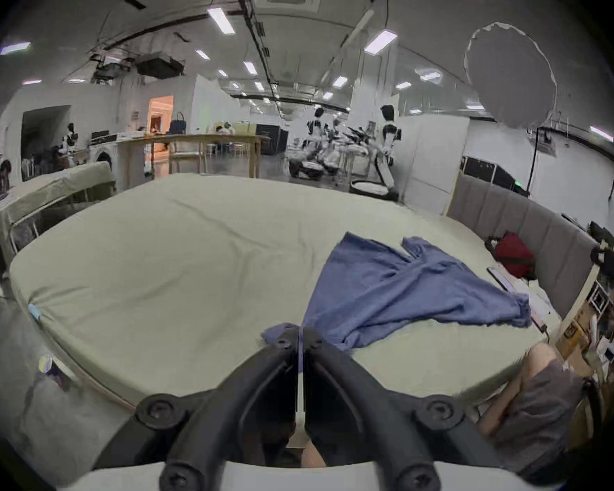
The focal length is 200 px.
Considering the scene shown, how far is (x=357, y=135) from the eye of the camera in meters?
2.20

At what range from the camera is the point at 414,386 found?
0.19 metres

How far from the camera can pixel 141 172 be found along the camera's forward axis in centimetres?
190.6

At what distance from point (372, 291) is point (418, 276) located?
146 mm

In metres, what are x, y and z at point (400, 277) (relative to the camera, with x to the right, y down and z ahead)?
(0.192, 0.065, 0.376)

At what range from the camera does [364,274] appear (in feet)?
1.27

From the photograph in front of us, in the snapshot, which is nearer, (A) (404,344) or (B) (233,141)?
(A) (404,344)

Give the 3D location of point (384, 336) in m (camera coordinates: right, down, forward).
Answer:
(0.115, 0.133, 0.258)

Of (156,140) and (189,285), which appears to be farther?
(156,140)

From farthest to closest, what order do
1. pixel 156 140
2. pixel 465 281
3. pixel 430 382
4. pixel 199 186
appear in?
1. pixel 156 140
2. pixel 199 186
3. pixel 465 281
4. pixel 430 382

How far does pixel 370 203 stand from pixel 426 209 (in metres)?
2.42

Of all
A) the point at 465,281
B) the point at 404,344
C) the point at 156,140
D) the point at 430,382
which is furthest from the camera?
the point at 156,140

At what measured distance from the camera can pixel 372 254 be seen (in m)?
0.47

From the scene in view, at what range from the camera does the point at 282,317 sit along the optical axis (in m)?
0.27

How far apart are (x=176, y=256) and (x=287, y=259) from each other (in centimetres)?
22.9

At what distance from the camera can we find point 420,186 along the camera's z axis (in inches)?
113.61

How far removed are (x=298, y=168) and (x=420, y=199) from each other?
7.572ft

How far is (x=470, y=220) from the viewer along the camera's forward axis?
0.99 meters

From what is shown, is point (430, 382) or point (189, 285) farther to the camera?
point (189, 285)

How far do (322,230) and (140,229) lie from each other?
0.51 m

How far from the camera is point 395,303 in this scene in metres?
0.32

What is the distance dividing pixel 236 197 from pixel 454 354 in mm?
802

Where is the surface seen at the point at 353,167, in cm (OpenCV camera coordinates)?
(112.9, -189.1, 447.1)
